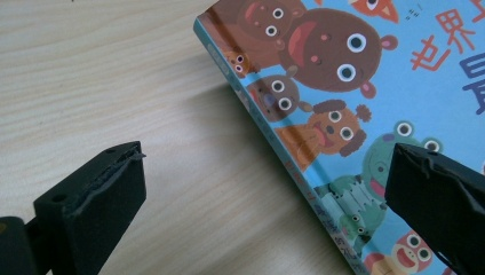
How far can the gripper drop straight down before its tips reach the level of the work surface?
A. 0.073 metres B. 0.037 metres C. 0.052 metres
B
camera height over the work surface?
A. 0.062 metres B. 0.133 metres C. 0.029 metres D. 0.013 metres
B
